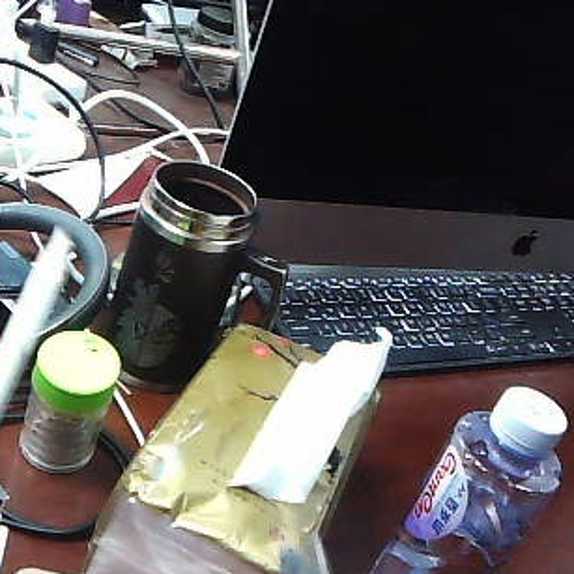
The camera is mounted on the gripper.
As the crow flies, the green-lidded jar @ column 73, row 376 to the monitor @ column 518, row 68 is 0.416 m.
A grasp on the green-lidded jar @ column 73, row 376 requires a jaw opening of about 0.046 m.
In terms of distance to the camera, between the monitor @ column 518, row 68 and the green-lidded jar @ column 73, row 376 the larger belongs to the monitor.
